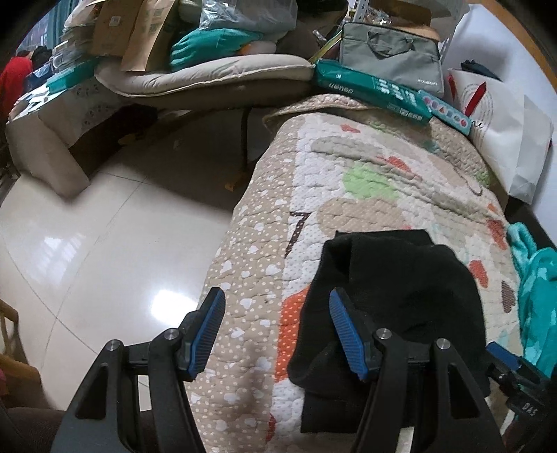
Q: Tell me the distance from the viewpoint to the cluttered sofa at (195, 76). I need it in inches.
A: 14 inches.
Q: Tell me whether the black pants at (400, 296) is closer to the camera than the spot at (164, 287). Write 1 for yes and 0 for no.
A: 1
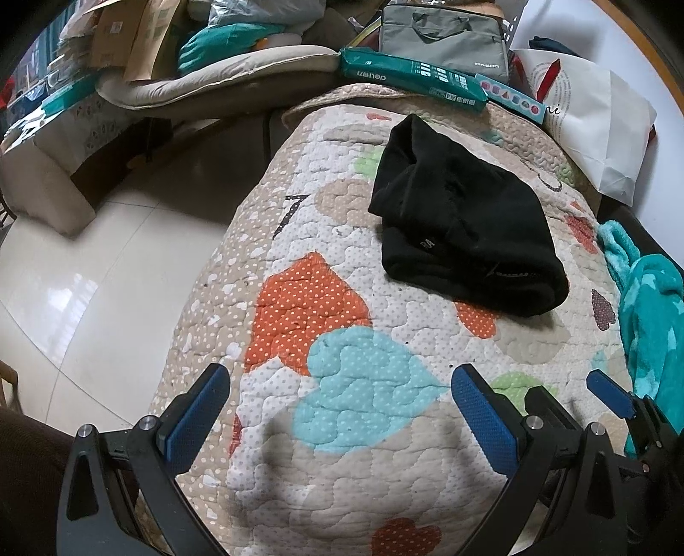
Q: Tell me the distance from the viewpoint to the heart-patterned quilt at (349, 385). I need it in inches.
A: 6 inches.
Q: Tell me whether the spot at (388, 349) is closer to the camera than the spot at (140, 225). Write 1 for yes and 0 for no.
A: 1
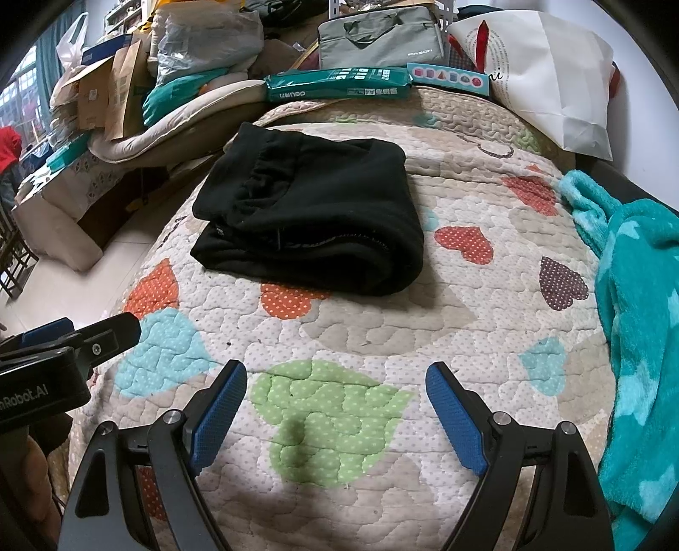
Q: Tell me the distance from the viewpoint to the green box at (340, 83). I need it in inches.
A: 17 inches.
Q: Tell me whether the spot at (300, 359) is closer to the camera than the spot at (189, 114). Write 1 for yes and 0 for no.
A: 1
